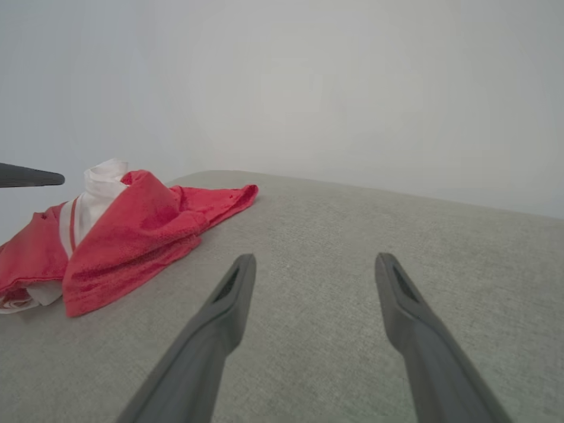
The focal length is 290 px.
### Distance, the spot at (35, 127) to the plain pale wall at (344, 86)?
78 cm

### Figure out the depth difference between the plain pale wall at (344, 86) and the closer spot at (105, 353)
25 cm

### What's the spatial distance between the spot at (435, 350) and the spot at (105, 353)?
23 cm

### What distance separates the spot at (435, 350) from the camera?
7 cm

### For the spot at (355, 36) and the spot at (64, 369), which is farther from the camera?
The spot at (355, 36)

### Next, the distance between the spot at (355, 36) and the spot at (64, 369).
48 cm

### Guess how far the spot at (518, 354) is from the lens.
14 cm

